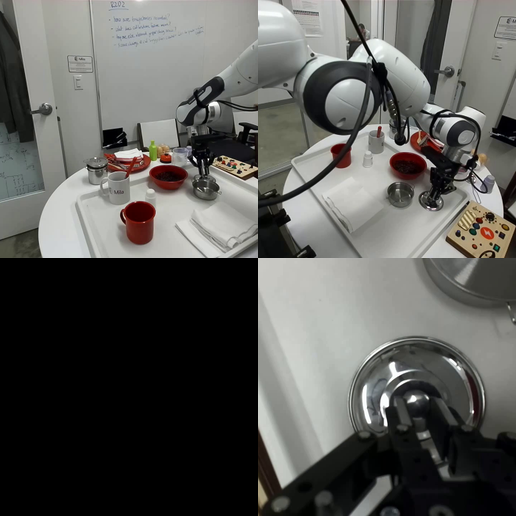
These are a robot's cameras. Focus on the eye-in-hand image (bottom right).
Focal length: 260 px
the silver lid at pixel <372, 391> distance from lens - 18cm
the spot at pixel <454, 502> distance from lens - 8cm
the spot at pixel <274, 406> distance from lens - 17cm
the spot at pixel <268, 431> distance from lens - 17cm
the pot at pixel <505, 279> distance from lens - 18cm
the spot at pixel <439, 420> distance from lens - 15cm
